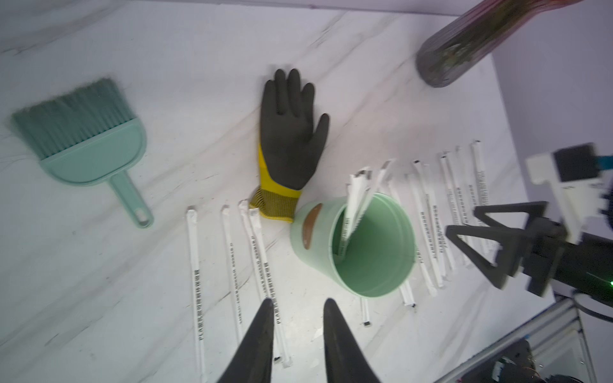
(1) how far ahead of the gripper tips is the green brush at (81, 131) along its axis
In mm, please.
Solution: 221 mm ahead.
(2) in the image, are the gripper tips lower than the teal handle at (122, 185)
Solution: Yes.
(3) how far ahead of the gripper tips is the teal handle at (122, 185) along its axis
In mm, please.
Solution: 200 mm ahead.
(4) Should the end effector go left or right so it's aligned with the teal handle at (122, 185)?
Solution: My answer: left.
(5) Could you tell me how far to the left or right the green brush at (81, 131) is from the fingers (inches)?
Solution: From here, 11.3 in left.
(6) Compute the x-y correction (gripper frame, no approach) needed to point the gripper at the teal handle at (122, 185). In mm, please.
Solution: It's 242 mm left and 40 mm down.
